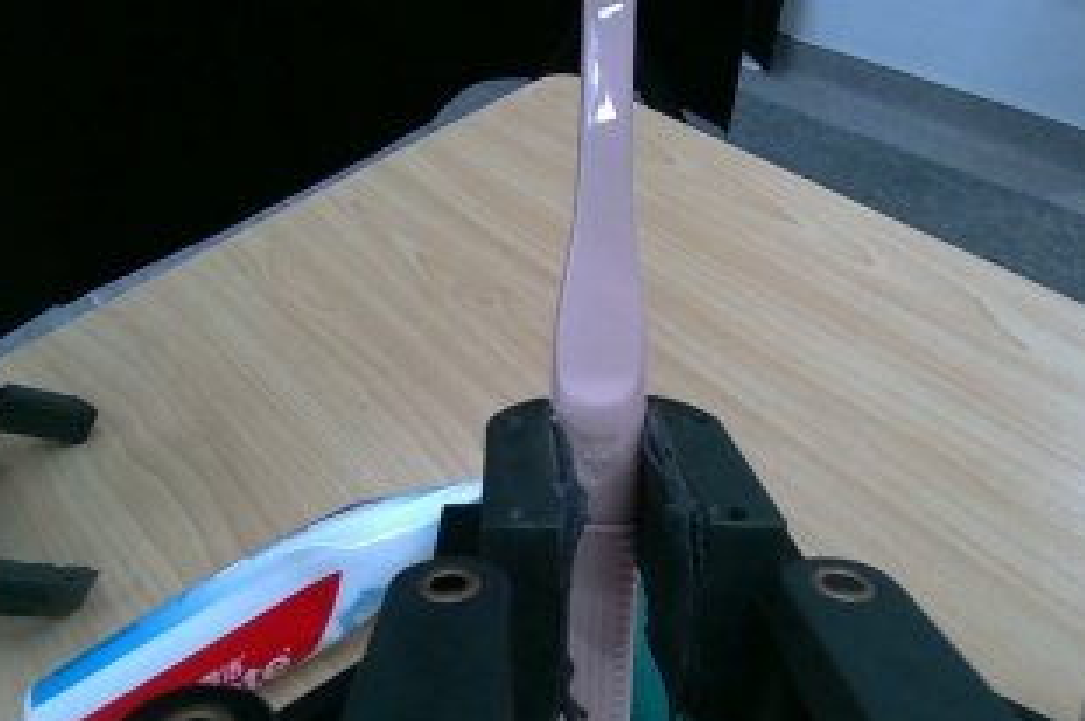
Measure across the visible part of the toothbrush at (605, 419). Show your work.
True size: about 1.0 cm
Opposite edges: (557, 419), (641, 420)
Apparent size = sqrt((641 - 557)^2 + (420 - 419)^2) = 84 px
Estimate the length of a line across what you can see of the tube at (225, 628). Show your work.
True size: about 4.0 cm
Opposite edges: (202, 585), (256, 683)
Apparent size = sqrt((256 - 202)^2 + (683 - 585)^2) = 112 px
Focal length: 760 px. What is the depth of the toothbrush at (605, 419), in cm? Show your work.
Depth = focal length * true size / apparent size = 760 * 1.0 / 84 = 9.0 cm
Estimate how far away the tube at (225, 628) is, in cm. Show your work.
Depth = focal length * true size / apparent size = 760 * 4.0 / 112 = 27.1 cm
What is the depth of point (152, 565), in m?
0.326
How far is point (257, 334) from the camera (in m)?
0.412
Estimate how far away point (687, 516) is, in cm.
7.7
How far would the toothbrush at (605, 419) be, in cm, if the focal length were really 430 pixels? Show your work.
Depth = focal length * true size / apparent size = 430 * 1.0 / 84 = 5.1 cm
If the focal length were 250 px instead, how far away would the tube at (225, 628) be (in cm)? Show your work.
Depth = focal length * true size / apparent size = 250 * 4.0 / 112 = 8.9 cm
